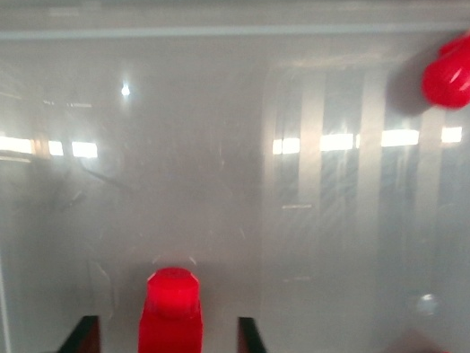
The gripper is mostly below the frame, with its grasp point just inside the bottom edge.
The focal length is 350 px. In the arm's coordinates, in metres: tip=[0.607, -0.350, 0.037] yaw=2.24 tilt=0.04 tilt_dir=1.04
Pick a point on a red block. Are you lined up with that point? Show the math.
Red block: pixel (169, 340)
Where the gripper would land: (167, 346)
Gap right in the picture ≈ 0.002 m
Gap up in the picture ≈ 0.005 m
Picture right, in the arm's axes = (cos(yaw), sin(yaw)) = (cos(2.24), sin(2.24)) = (-0.620, 0.784)
Picture up, in the arm's axes = (-sin(yaw), cos(yaw)) = (-0.784, -0.620)
Move = gap right × picture right + gap up × picture up = 0.002 × (-0.620, 0.784) + 0.005 × (-0.784, -0.620) = (-0.005, -0.002) m
New position = tip + move = (0.607, -0.350) + (-0.005, -0.002) = (0.602, -0.352) m
Length of the move = √((-0.005)² + (-0.002)²) = 0.005 m
Lined up (within 0.02 m)? 0.005 < 0.02, so yes
